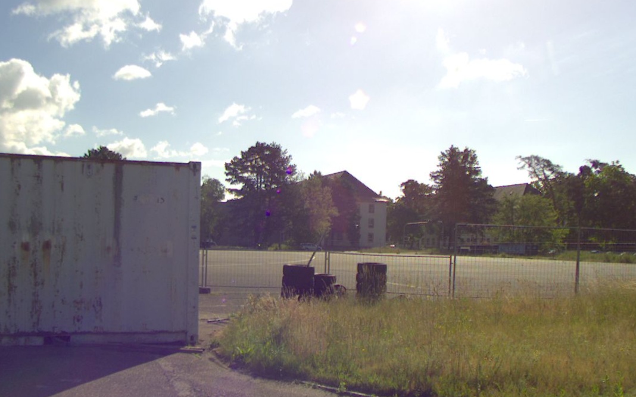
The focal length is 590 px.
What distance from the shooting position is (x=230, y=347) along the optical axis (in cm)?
790

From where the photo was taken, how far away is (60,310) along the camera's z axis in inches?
305

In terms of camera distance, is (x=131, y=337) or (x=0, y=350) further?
(x=131, y=337)

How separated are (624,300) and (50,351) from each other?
10246mm

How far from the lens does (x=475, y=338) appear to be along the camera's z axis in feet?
26.0

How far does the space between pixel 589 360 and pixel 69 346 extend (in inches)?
254

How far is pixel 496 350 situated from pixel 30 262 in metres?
6.10

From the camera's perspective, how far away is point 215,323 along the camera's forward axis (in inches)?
407

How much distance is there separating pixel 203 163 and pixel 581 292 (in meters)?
8.64

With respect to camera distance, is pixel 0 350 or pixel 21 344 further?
pixel 21 344

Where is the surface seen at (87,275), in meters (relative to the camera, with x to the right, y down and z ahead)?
(-3.25, 1.04, 7.96)

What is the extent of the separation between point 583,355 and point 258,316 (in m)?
4.30

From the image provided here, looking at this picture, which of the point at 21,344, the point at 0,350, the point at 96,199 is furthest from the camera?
the point at 96,199

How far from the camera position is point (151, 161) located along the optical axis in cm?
835

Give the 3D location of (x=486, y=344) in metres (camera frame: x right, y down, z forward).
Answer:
(2.03, 1.73, 7.43)

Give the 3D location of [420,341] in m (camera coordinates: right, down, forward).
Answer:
(1.26, 1.72, 7.49)

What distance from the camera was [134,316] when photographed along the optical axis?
816cm

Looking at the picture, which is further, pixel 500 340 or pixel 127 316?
pixel 127 316

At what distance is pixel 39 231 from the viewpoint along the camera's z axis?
25.2 feet

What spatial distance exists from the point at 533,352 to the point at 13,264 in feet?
21.6

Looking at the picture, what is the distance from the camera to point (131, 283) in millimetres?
8171

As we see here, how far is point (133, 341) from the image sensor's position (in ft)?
25.6

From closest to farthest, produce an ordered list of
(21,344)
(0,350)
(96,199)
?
1. (0,350)
2. (21,344)
3. (96,199)
